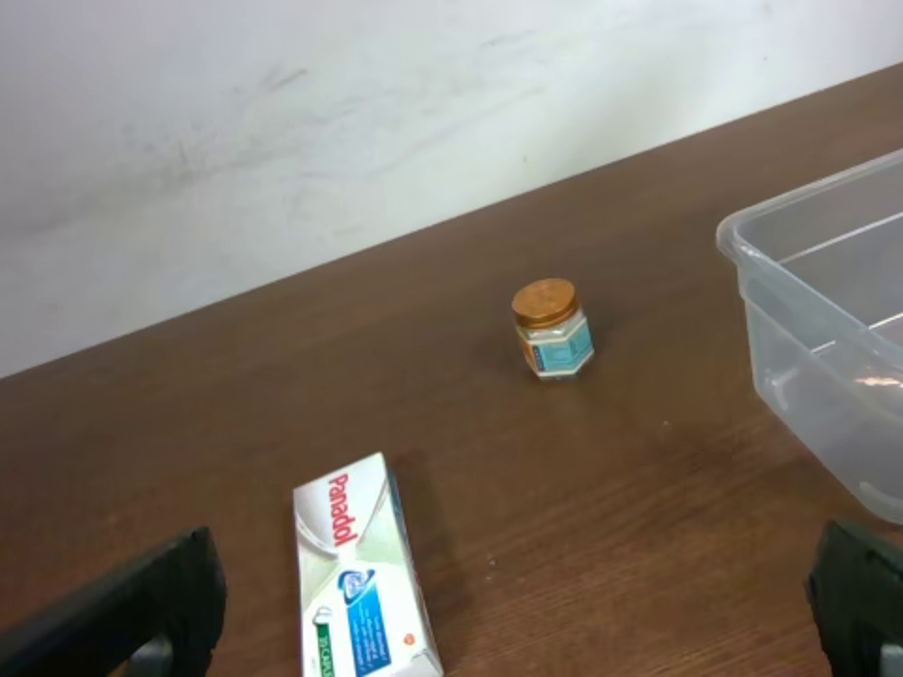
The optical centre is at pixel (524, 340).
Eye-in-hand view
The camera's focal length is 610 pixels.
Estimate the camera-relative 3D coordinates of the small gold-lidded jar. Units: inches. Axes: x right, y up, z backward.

(0.6, 0.6, -14.2)

